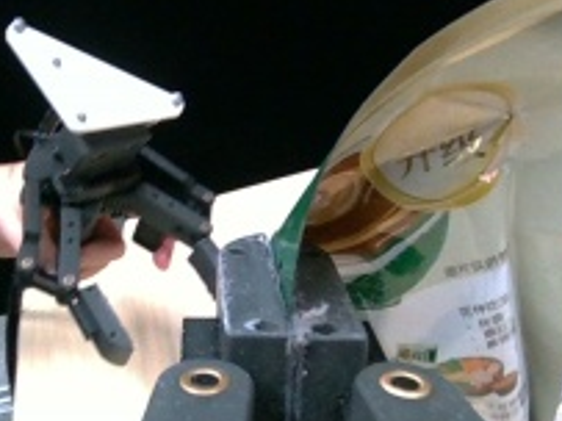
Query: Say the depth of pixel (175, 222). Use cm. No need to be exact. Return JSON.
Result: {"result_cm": 35}
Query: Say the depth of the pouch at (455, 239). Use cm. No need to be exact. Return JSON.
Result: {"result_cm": 13}
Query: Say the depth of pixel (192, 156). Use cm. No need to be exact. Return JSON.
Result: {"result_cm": 118}
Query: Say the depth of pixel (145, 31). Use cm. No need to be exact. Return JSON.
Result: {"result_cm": 105}
